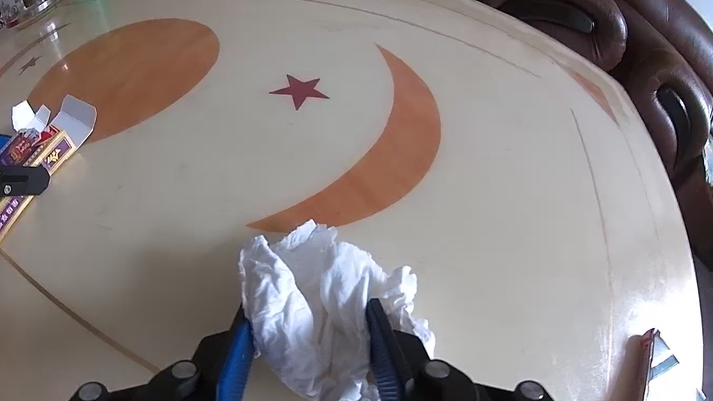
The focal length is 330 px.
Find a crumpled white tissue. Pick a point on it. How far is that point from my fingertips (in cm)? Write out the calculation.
Where the fingertips would meet: pixel (315, 319), depth ~ 12.9 cm
Crumpled white tissue: pixel (328, 318), depth ~ 9.9 cm
Forward = object depth - fingertip depth = 9.9 - 12.9 = -3.0 cm
Right of the fingertips ~ 0.4 cm
Down from the fingertips ~ -0.9 cm
Distance = sqrt(forward**2 + right**2 + down**2) = sqrt((-3.0)**2 + 0.4**2 + (-0.9)**2) = 3.2 cm
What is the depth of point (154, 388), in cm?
6.4
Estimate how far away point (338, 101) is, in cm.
20.5
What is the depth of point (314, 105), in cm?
20.2
